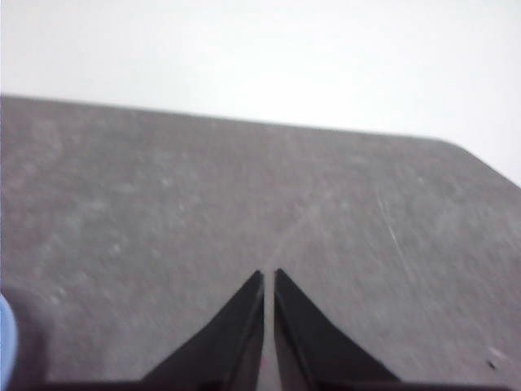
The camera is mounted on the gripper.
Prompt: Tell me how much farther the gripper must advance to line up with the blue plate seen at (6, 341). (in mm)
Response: Looks like 66 mm.

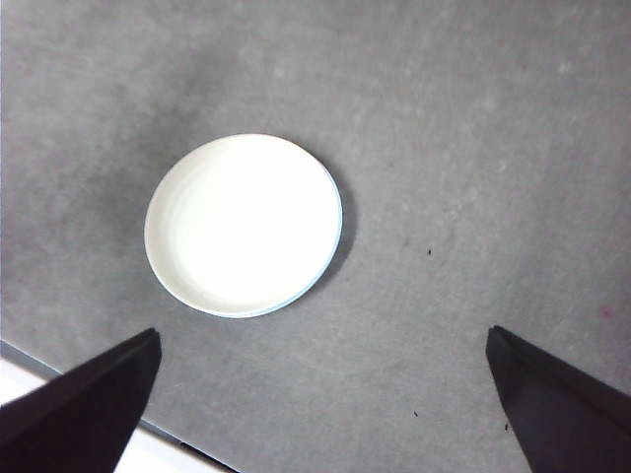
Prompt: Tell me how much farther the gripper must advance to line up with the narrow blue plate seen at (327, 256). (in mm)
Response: Looks like 300 mm.

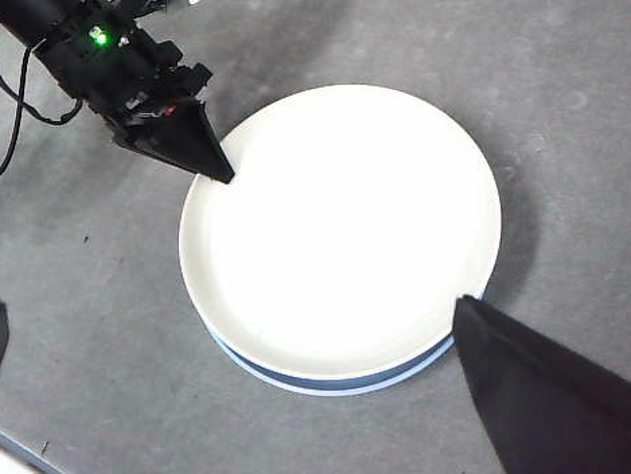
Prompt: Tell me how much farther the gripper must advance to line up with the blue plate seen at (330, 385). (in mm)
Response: Looks like 183 mm.

